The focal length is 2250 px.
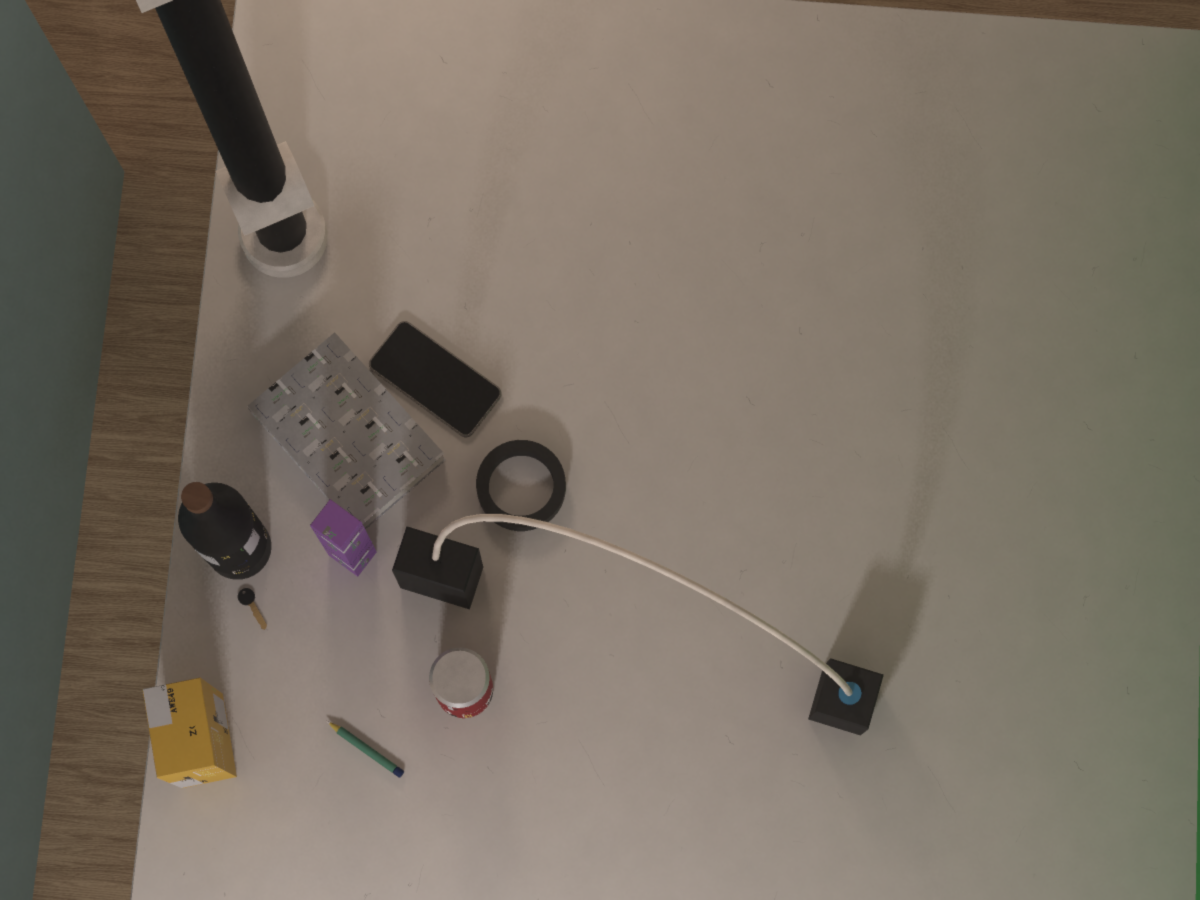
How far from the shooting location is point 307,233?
264.7 cm

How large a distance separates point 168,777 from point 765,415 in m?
0.799

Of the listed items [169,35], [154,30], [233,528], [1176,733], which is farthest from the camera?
[154,30]

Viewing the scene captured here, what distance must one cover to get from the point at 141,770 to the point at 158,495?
425 millimetres

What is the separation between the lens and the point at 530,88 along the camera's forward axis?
272.7 centimetres

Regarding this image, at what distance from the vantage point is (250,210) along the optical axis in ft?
8.124

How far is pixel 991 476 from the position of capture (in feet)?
8.623

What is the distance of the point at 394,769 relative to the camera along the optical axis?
253.8 centimetres

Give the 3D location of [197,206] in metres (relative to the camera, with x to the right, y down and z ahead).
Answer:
(-0.645, -0.390, 3.602)

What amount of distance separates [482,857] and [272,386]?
0.592 m

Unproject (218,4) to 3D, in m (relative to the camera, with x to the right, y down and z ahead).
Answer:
(-0.359, -0.420, 2.119)

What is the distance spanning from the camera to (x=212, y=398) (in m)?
2.639

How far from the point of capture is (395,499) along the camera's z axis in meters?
2.606

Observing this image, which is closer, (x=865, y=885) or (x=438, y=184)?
(x=865, y=885)

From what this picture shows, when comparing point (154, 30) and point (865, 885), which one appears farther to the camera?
point (154, 30)

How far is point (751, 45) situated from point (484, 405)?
556 millimetres

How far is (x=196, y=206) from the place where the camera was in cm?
360.2
